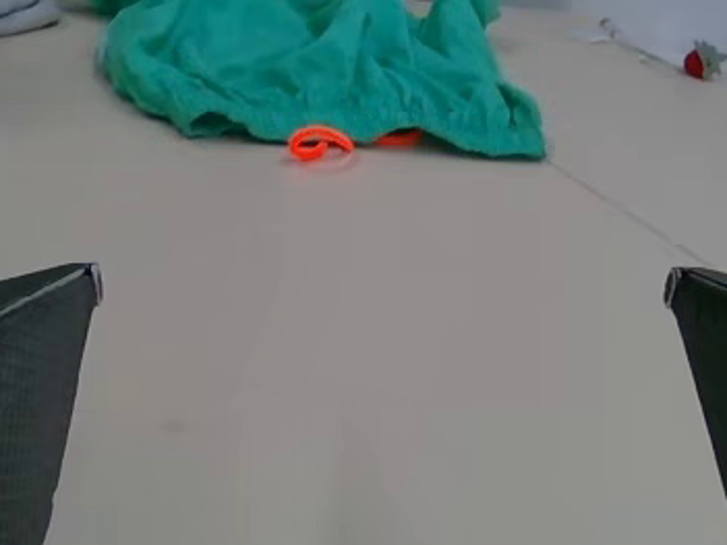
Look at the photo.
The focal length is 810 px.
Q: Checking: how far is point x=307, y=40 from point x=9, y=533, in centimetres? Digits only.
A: 45.4
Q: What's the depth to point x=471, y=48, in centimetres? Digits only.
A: 54.8
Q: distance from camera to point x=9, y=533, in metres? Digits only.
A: 0.073
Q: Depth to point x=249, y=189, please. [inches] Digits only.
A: 14.2
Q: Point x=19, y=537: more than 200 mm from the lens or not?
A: No.
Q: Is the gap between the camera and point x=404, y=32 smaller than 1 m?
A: Yes.
